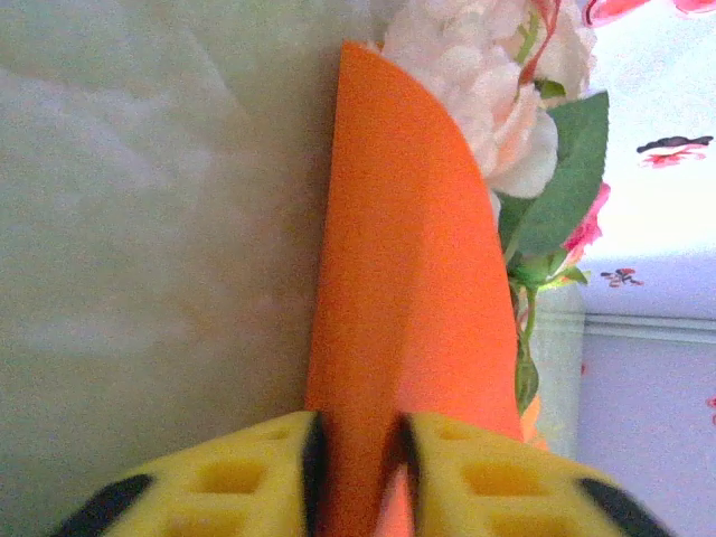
### How far does the paper @ (403, 303) lie from the point of view of this shot? Answer in centimetres.
approximately 10 cm

### Please estimate how far the paper @ (403, 303) lies from the spot at pixel (478, 274). Answer in centimetres.
approximately 3 cm

### Which is further off, the spot at pixel (478, 274) or the spot at pixel (166, 161)?
the spot at pixel (478, 274)

### Find the distance between the spot at pixel (261, 201) and the camera. Answer in centimetres.
approximately 11 cm

